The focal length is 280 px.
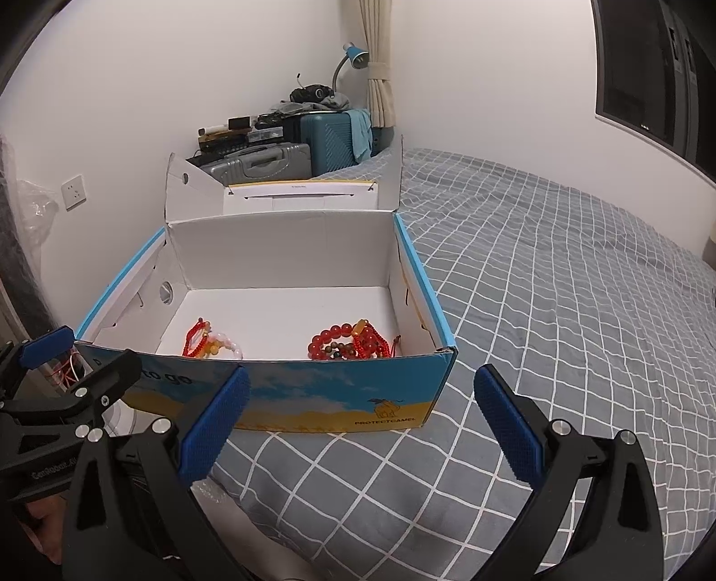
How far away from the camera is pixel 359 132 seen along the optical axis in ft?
3.621

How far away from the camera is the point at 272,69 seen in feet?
2.908

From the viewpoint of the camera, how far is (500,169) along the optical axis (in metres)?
0.985

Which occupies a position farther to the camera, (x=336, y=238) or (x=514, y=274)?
(x=514, y=274)

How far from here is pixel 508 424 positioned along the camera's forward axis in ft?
0.255

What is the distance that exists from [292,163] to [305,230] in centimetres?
71.1

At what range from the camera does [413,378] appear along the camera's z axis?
7.27 inches

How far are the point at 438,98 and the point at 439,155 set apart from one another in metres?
0.298

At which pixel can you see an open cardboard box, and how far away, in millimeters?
[331, 394], 192 millimeters

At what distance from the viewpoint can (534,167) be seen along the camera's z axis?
0.936 m

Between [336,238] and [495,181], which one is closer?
[336,238]

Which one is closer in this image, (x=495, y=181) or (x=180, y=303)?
(x=180, y=303)

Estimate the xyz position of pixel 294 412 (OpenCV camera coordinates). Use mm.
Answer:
(-52, 99, 208)

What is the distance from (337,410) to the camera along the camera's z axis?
207mm

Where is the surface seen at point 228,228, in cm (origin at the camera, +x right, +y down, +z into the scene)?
(-17.9, -8.5, 34.7)

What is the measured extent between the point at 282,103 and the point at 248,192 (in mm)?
731

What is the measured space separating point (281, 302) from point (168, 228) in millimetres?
207

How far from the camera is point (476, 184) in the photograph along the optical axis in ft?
2.973
